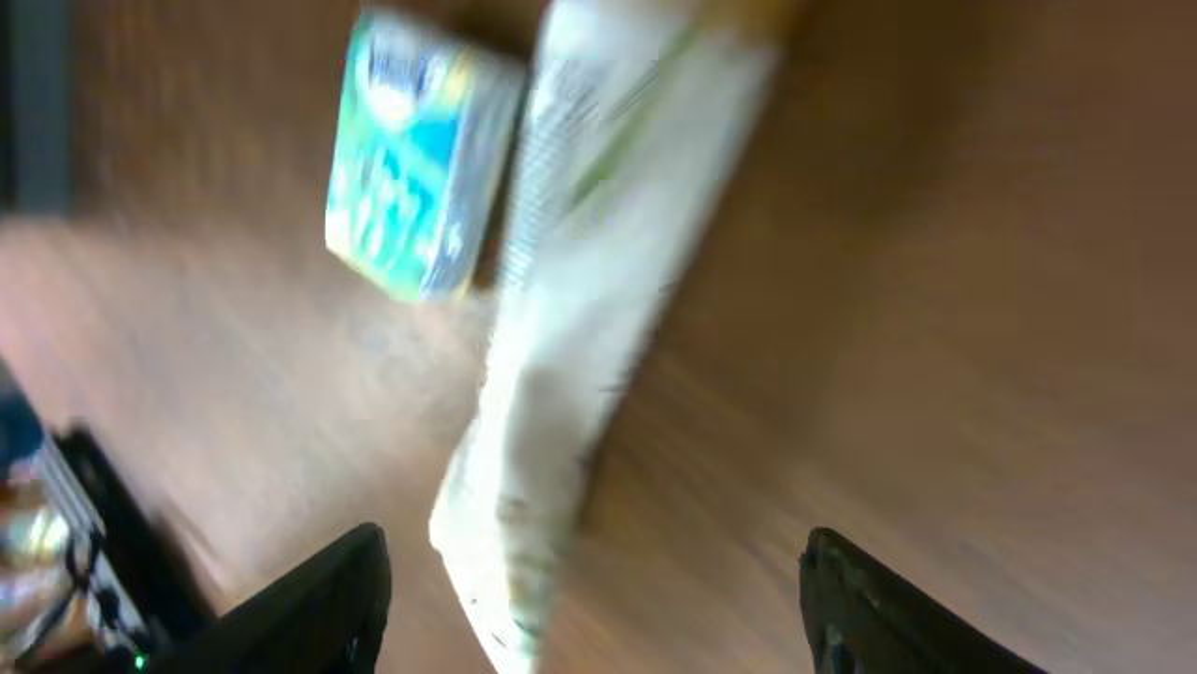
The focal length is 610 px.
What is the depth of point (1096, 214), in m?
0.12
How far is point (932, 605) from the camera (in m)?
0.07
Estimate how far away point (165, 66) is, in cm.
30.2
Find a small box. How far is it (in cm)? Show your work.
Position in the image: (431, 92)
Opposite edges: (386, 290), (443, 36)
Span in the image = sqrt((443 - 386)^2 + (290 - 36)^2) = 260 px
Actual span ≈ 7.7 cm
Depth = focal length * actual span / span in the image = 610 * 7.7 / 260 = 18.1 cm
